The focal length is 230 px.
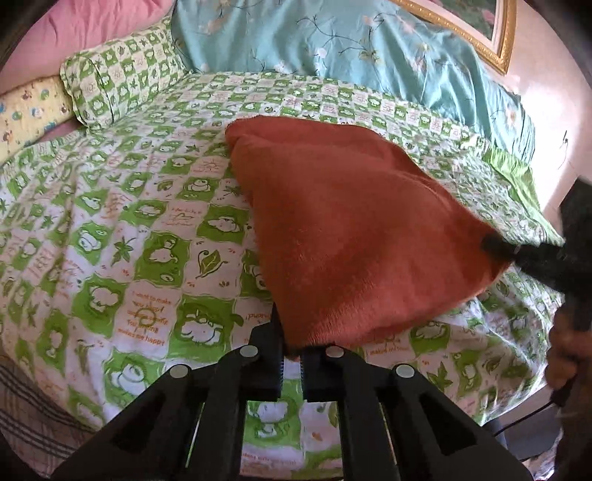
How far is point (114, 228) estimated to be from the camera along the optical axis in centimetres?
16.0

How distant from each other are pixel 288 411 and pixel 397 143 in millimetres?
531

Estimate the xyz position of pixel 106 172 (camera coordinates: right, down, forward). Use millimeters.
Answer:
(-242, -99, 214)

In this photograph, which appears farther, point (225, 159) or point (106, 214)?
point (225, 159)

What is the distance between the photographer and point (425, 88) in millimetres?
462

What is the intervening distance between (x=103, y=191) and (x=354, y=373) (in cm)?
28.5

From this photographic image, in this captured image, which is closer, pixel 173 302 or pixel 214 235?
pixel 173 302

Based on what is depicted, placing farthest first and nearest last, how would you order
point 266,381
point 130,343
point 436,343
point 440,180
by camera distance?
point 440,180
point 436,343
point 130,343
point 266,381

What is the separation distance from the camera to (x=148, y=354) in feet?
0.348

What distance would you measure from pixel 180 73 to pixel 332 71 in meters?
0.426

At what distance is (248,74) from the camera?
477 millimetres

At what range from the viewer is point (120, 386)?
0.088m

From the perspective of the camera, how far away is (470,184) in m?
0.389

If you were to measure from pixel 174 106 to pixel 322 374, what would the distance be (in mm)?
547

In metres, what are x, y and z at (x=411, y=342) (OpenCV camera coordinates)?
(0.088, 0.069, 0.140)

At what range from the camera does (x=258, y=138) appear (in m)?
0.259

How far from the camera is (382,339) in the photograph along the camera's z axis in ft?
0.458

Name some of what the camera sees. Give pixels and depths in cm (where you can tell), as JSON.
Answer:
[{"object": "blue quilt", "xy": [352, 48]}, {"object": "pillow", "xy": [118, 81]}, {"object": "bed", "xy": [147, 229], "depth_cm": 16.7}, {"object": "cloth", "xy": [352, 229]}]
